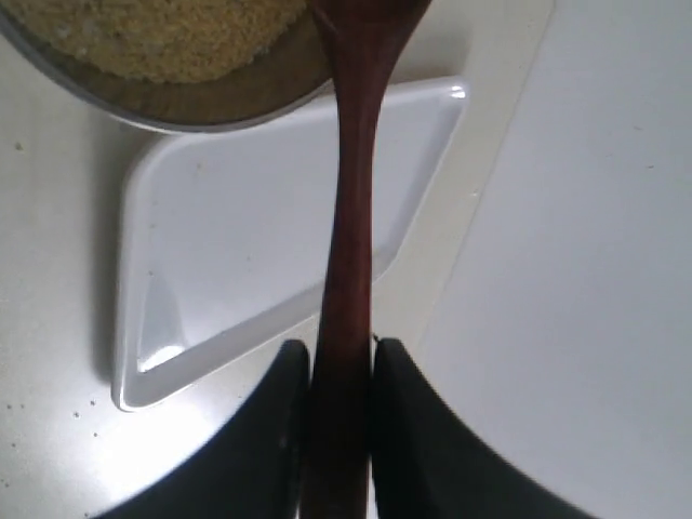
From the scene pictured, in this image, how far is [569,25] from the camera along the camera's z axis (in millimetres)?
427

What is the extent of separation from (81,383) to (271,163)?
0.15 meters

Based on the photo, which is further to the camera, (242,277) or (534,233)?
(534,233)

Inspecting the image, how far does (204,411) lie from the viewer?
40.4 cm

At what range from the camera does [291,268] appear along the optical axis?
364 mm

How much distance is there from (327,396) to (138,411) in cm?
25.6

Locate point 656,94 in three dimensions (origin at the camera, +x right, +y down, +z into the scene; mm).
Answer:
(231, -105, 397)

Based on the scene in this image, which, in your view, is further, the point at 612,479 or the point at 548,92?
the point at 612,479

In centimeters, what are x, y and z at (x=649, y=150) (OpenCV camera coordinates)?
(23.8, -6.7, 42.0)

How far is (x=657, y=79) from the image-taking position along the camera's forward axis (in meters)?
0.39

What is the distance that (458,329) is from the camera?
70.7cm

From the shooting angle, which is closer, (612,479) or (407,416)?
(407,416)

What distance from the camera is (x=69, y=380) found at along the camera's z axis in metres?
0.27

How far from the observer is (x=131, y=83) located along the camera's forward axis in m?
0.14

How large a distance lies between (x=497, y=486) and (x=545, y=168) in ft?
1.57

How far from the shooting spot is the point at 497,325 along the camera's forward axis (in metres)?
0.64

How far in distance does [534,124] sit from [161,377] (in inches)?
14.99

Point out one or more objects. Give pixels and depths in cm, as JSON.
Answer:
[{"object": "heaped fine yellow millet", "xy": [163, 37], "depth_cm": 13.9}, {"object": "slim reddish-brown wooden spoon", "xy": [351, 216], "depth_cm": 11.1}, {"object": "small round shiny metal bowl", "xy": [207, 108], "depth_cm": 14.8}]
